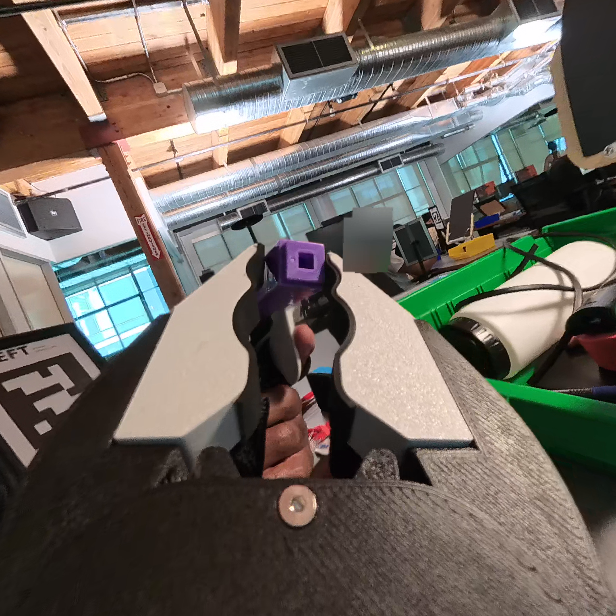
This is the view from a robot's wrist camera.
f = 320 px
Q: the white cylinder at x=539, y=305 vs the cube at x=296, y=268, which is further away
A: white cylinder
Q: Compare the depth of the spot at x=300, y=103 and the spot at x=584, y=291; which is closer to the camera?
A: spot at x=584, y=291
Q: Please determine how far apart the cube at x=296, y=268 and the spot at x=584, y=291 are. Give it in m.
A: 0.31
